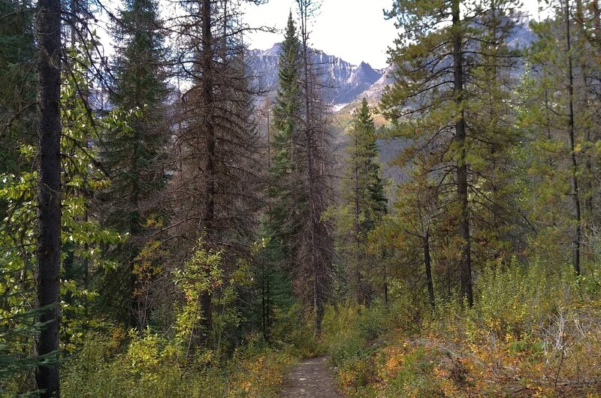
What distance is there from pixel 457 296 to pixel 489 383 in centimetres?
693

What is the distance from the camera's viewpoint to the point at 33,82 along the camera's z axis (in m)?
5.70

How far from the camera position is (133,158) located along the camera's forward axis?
47.5 feet

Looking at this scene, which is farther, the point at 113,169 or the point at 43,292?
the point at 113,169

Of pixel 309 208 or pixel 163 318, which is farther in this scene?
pixel 309 208

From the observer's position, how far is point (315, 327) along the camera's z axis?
63.2 ft

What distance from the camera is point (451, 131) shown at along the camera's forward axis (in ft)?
40.2

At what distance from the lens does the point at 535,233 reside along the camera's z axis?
43.1 feet

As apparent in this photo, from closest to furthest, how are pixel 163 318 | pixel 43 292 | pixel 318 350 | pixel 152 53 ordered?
pixel 43 292
pixel 152 53
pixel 163 318
pixel 318 350

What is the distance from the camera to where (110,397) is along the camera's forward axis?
17.0 feet

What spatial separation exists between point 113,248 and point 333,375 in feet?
36.4

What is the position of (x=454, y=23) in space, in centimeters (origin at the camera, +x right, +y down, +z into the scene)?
(453, -515, 1066)

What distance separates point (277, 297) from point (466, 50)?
13833 mm

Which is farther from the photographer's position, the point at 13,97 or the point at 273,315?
the point at 273,315

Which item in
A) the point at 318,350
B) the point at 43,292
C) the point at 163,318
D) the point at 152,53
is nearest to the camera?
the point at 43,292

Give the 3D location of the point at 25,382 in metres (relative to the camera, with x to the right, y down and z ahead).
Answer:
(-3.67, 2.46, 4.86)

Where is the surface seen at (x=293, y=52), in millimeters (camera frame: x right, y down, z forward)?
(-412, -8437, 20969)

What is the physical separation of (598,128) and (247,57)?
11522mm

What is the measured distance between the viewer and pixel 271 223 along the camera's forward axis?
23625 millimetres

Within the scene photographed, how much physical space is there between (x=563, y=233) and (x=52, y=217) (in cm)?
1367

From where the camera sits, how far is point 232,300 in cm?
1477

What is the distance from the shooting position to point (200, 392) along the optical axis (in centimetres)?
637

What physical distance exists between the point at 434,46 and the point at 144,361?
442 inches
